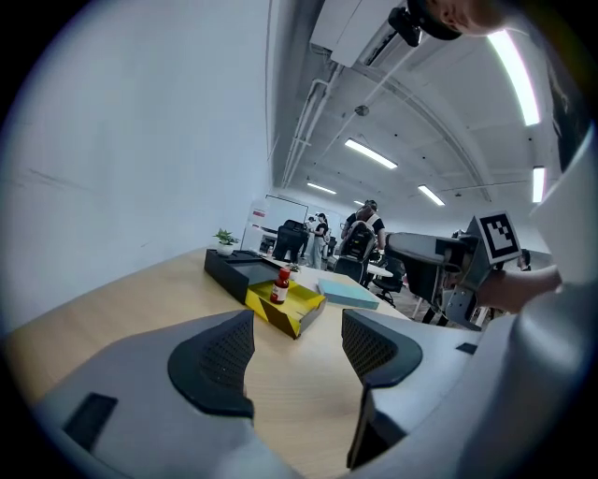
<question>Measure the straight-line distance from the point at (386, 171) to the point at (332, 218). Use feet.</question>
<answer>The point at (386, 171) and the point at (332, 218) sit about 8.3 ft from each other.</answer>
<question>Compare the depth of the point at (267, 303) and the point at (332, 218); which is closer to the camera?</question>
<answer>Checking the point at (267, 303) against the point at (332, 218), the one with less depth is the point at (267, 303).</answer>
<question>Is the point at (321, 280) nearer to the camera than the point at (363, 238), or the other way round?</question>
<answer>Comparing the point at (363, 238) and the point at (321, 280), the smaller distance from the camera belongs to the point at (321, 280).</answer>
<question>Which of the point at (318, 137) and the point at (337, 220) is at the greater distance from the camera?</question>
<answer>Of the pair the point at (318, 137) and the point at (337, 220), the one farther out is the point at (337, 220).</answer>
<question>What depth would a depth sensor at the camera report for the point at (386, 171) (feet)?</question>
<answer>As far as I can tell, the point at (386, 171) is 13.4 ft from the camera.</answer>
